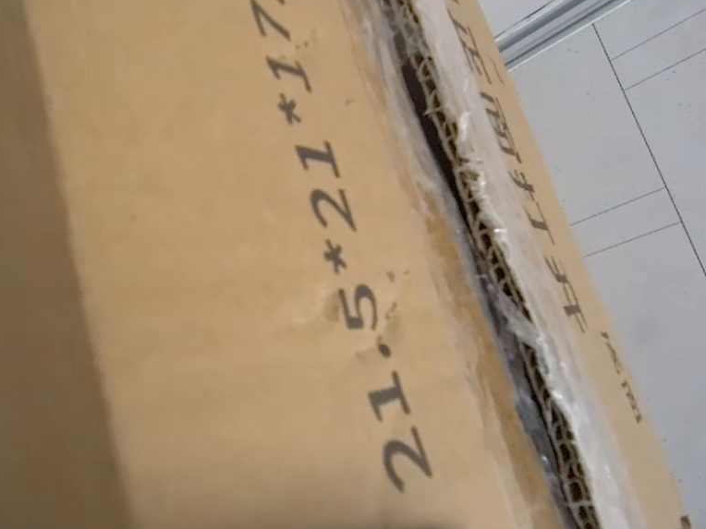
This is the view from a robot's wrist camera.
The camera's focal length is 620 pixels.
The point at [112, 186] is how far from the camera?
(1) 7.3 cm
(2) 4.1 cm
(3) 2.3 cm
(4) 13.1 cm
(1)
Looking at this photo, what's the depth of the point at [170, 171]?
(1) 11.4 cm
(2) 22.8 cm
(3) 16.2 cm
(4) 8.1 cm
(4)
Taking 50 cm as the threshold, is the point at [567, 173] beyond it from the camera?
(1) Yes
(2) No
(1)
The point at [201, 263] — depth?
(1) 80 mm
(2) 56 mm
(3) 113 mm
(1)
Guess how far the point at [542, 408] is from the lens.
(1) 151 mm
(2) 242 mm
(1)
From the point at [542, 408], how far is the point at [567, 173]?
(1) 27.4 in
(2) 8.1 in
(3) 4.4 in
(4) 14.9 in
(1)
